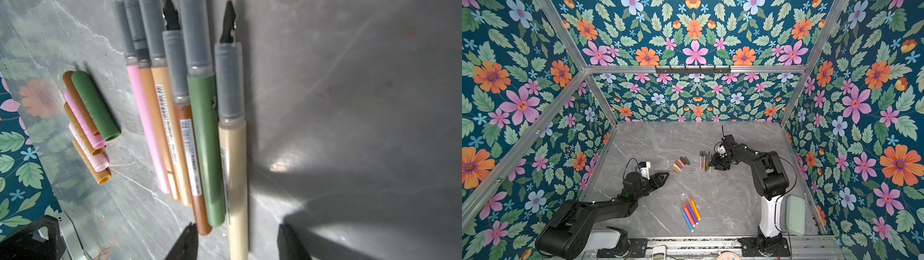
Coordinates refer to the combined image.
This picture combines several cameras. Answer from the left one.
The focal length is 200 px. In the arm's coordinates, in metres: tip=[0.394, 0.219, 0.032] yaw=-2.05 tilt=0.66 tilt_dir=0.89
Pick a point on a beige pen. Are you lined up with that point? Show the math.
Beige pen: pixel (234, 164)
Where the gripper would land if lowered vertically: (246, 219)
Error right in the picture ≈ -0.004 m
Error up in the picture ≈ 0.032 m
Picture right, in the arm's axes = (cos(yaw), sin(yaw)) = (cos(-2.05), sin(-2.05)) = (-0.461, -0.887)
Picture up, in the arm's axes = (-sin(yaw), cos(yaw)) = (0.887, -0.461)
Move = error right · picture right + error up · picture up = -0.004 · (-0.461, -0.887) + 0.032 · (0.887, -0.461) = (0.030, -0.011) m
Goal = tip + move = (0.394, 0.219) + (0.030, -0.011) = (0.424, 0.208) m
Distance to move = √(0.030² + (-0.011)²) = 0.032 m
Lined up (within 0.02 m)? 0.032 ≥ 0.02, so no
